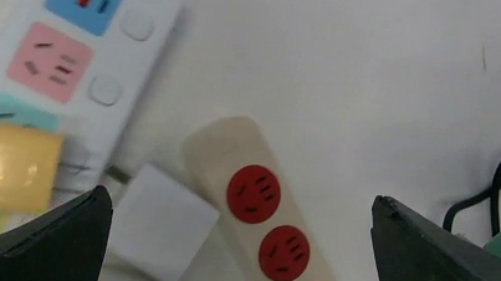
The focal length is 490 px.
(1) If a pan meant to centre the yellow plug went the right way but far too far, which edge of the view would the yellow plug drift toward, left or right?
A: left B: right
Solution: B
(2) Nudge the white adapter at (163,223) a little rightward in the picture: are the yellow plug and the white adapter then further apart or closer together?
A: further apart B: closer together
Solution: A
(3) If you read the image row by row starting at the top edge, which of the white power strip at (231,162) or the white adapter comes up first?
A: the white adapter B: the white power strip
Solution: B
